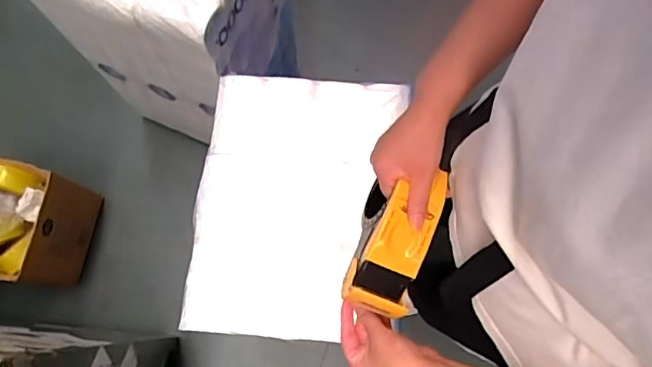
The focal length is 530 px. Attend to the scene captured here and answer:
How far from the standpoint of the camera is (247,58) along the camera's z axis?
1198mm

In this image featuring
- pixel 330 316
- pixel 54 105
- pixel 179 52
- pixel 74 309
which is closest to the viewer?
pixel 330 316

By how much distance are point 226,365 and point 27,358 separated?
787 mm

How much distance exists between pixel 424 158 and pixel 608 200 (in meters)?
0.261

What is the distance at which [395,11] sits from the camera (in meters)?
1.594

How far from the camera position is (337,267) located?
2.474ft

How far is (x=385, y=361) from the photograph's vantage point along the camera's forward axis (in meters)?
0.535

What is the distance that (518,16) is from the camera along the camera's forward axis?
481mm

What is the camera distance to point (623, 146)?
10.44 inches

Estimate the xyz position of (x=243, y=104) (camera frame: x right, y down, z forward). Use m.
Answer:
(-0.127, -0.122, 0.816)

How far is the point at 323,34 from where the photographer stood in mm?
1571

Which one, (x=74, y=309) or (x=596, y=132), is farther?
(x=74, y=309)

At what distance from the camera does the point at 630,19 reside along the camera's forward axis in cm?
26.4

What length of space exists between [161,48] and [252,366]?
90.9 centimetres

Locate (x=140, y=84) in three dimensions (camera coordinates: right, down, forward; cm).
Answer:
(-43.5, -23.2, 124.0)

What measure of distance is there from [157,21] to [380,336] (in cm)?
62.0

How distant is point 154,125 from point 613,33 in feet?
4.866

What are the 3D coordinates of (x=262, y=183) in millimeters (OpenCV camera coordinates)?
(-95, -1, 791)

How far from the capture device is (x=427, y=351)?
53.2cm

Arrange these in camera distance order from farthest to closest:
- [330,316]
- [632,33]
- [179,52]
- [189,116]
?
[189,116], [179,52], [330,316], [632,33]

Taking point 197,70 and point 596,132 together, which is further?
point 197,70

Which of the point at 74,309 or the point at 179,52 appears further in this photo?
the point at 74,309

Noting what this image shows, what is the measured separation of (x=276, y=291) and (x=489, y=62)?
42.8 centimetres
